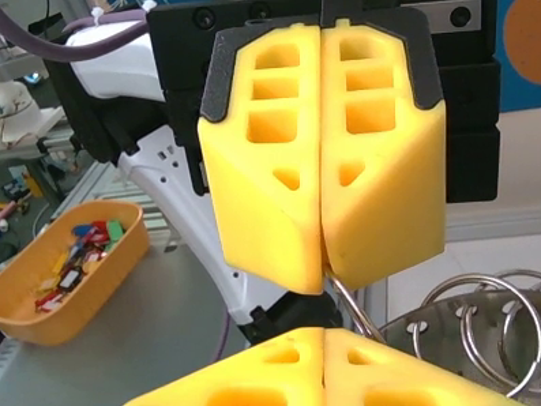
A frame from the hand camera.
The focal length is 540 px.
(1) What distance is there between point 401,48 and point 297,91? Answer in inches.
Solution: 1.0 inches
(2) Estimate the extra distance from the camera to point 263,127 compared with point 345,388. Answer in inches.
Solution: 1.5 inches
(3) Compute the depth of point 6,318 in camera coordinates. Answer in inches.
Solution: 31.6 inches
(4) Roughly how far is point 345,388 from point 263,127 in the actual scene? Answer in inches.
Solution: 2.2 inches
(5) How far away does point 30,23 sit from the point where this was shot? Answer in inches.
Solution: 33.3 inches
(6) From point 22,292, how far is point 6,318? Answer in inches.
Solution: 1.8 inches
(7) Estimate the distance between the camera and point 297,91. Answer in inches.
Solution: 4.5 inches
